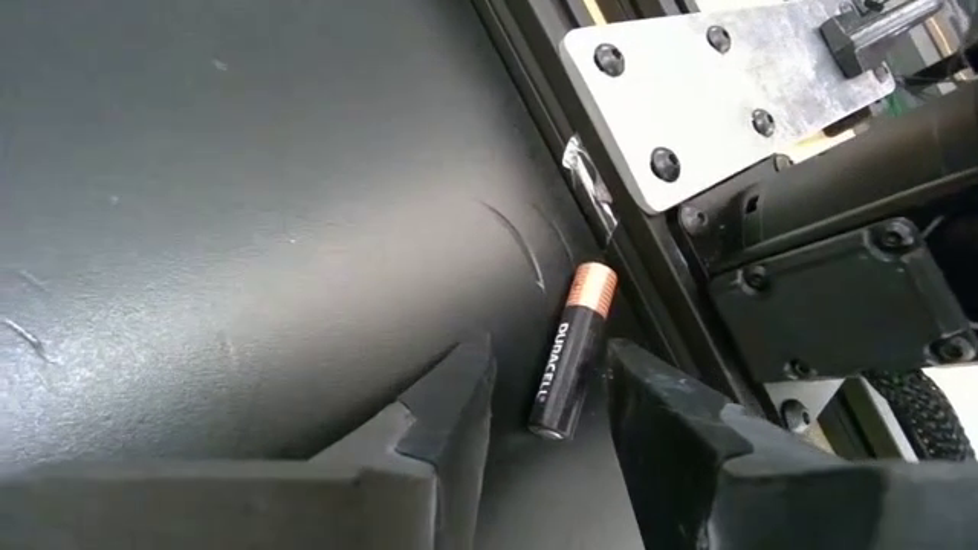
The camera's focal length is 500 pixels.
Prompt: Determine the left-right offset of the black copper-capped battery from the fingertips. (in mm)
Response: 6 mm to the right

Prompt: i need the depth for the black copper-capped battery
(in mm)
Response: 107 mm

